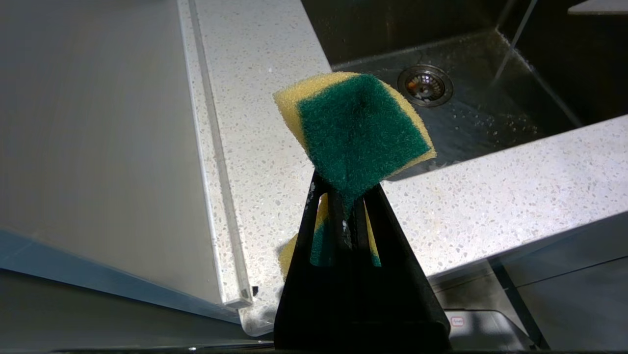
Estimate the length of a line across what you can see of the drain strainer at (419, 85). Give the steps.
Real size ≈ 12.0 cm
Opposite edges: (398, 85), (452, 85)
Size in the image = 452 - 398 = 54 px
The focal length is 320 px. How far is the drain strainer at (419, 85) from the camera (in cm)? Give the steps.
Depth = focal length · real size / size in the image = 320 · 12.0 / 54 = 71.1 cm
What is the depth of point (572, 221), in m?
0.271
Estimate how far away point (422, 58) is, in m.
0.724
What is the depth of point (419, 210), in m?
0.279
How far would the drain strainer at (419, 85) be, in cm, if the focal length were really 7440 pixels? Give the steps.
Depth = focal length · real size / size in the image = 7440 · 12.0 / 54 = 1653.3 cm
